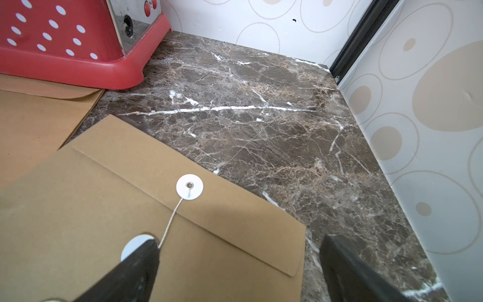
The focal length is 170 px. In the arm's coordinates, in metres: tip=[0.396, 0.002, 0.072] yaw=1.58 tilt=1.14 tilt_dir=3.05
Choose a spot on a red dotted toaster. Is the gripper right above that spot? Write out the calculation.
Red dotted toaster: pixel (88, 43)
Going straight down, the gripper lands at: (227, 259)
Gap right in the image: about -0.157 m
Gap up in the image: about 0.157 m
Image right, in the arm's axes = (cos(yaw), sin(yaw)) = (cos(1.58), sin(1.58)) = (-0.009, 1.000)
Image up, in the arm's axes = (-sin(yaw), cos(yaw)) = (-1.000, -0.009)
Move = gap right * image right + gap up * image up = -0.157 * (-0.009, 1.000) + 0.157 * (-1.000, -0.009) = (-0.156, -0.158) m
New position = tip + move = (0.396, 0.002) + (-0.156, -0.158) = (0.240, -0.156) m
Distance to move = sqrt((-0.156)^2 + (-0.158)^2) = 0.222 m
Lined up (within 0.02 m)? 0.222 >= 0.02, so no
